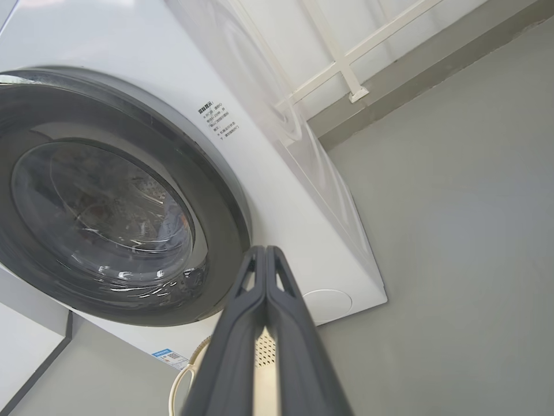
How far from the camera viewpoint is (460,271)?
0.505 m

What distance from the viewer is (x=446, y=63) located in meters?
0.971

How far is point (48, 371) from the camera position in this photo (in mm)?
1215

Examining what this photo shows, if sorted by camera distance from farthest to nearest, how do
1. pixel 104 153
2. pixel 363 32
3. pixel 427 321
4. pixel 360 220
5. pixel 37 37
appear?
1. pixel 363 32
2. pixel 360 220
3. pixel 427 321
4. pixel 104 153
5. pixel 37 37

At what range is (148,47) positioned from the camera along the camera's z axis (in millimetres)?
285

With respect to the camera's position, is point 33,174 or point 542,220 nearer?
point 33,174

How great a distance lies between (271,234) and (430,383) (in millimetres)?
315

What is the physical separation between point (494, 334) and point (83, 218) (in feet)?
2.230

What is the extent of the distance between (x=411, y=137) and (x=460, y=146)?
0.159 metres

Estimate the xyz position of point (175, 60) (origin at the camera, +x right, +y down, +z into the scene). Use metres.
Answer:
(-0.107, -0.157, 0.293)

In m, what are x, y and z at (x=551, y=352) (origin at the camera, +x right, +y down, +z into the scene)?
(0.349, 0.183, 0.360)

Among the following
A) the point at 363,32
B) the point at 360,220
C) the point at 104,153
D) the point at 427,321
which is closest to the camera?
the point at 104,153

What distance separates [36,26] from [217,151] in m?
0.232

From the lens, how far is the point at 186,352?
0.653m

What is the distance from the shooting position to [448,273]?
1.689 ft

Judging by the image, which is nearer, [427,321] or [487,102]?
[427,321]

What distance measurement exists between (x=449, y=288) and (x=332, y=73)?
2.546 feet

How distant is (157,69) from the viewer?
0.978 ft

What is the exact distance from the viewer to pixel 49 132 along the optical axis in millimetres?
318

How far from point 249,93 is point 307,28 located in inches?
28.72

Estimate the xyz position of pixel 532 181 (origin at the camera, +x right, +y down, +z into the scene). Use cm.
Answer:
(47.8, -5.0, 54.0)

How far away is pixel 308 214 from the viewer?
0.409 m
